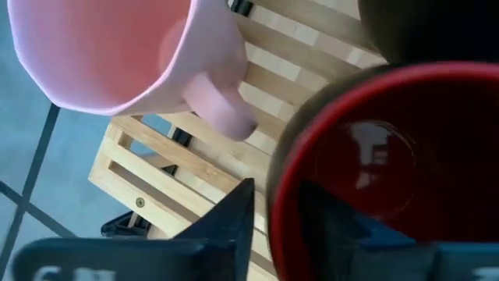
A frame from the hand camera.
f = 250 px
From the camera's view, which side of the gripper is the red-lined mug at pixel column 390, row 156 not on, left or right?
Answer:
Left.
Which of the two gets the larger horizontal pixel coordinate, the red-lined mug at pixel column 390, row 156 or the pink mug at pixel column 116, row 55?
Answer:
The red-lined mug.
